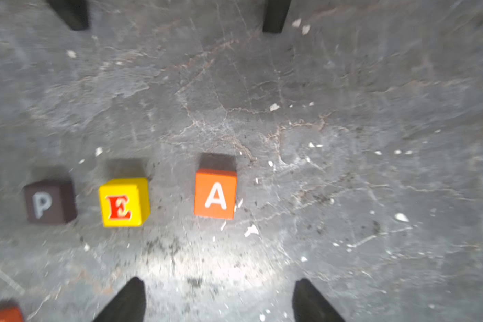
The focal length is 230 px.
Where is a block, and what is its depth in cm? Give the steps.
Location: (215, 182)
Edge pixels: (213, 217), (217, 170)
Span in the image = √((217 - 213)² + (217 - 170)²) = 47 px
Real span ≈ 3.3 cm
Distance = focal length · real span / span in the image = 230 · 3.3 / 47 = 16.1 cm
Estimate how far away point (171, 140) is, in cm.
17.6
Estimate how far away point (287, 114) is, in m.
0.167
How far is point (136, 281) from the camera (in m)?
0.090
